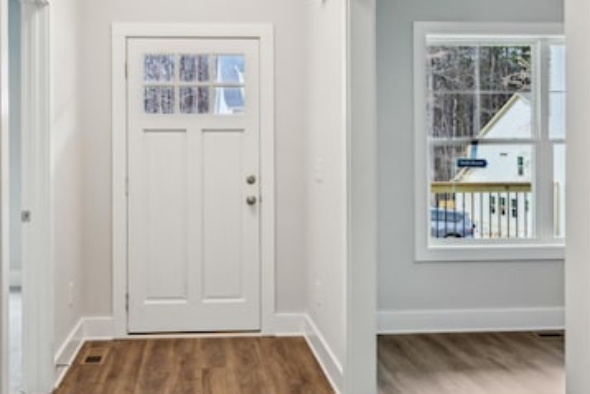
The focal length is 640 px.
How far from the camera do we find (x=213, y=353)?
13.1 ft

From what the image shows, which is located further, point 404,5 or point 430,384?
point 404,5

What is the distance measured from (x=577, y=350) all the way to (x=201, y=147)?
3.34 metres

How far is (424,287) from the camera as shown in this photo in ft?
14.8

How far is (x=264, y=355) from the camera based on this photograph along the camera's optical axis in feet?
13.1

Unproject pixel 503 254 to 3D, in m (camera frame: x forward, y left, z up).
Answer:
(4.50, -1.43, -0.39)

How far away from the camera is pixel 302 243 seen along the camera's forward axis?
4.43 meters

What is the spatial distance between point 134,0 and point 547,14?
282 centimetres

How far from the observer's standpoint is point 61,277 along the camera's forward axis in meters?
3.65

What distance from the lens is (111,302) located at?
430 centimetres

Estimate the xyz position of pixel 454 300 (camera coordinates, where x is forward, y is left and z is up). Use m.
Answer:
(4.52, -1.09, -0.71)

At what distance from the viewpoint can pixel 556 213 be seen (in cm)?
455

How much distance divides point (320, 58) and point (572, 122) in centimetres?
267

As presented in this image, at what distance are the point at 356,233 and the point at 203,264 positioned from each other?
1595 mm

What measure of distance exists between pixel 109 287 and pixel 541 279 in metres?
2.96

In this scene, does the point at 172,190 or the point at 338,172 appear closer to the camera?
the point at 338,172

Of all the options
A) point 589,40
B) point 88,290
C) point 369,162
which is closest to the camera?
point 589,40

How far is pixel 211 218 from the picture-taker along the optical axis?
4348 mm

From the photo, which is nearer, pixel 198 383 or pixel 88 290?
pixel 198 383

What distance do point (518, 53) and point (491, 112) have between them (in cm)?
45

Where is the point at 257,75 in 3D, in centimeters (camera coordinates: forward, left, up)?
(432, 25, 83)

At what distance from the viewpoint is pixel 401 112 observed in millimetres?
4365

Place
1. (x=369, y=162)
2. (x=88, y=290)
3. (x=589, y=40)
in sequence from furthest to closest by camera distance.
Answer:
(x=88, y=290)
(x=369, y=162)
(x=589, y=40)
